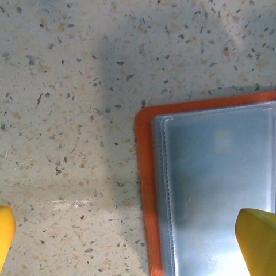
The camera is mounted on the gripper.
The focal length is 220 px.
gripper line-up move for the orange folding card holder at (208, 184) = right: 4.0 cm, then up: 0.4 cm
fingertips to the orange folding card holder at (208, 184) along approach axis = 1.9 cm
